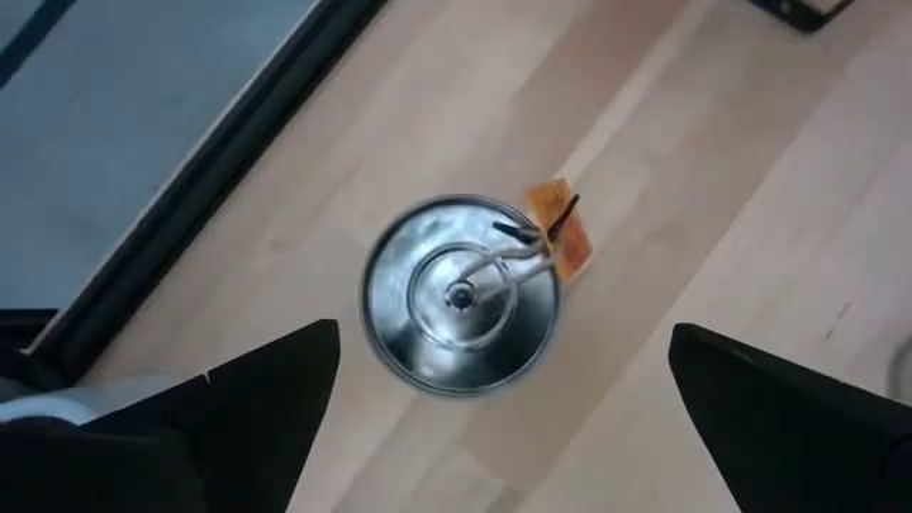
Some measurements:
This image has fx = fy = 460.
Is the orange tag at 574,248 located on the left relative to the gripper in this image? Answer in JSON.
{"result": false}

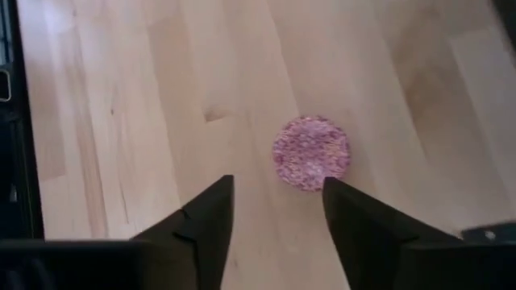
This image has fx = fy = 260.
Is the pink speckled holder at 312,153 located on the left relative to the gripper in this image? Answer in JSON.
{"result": false}

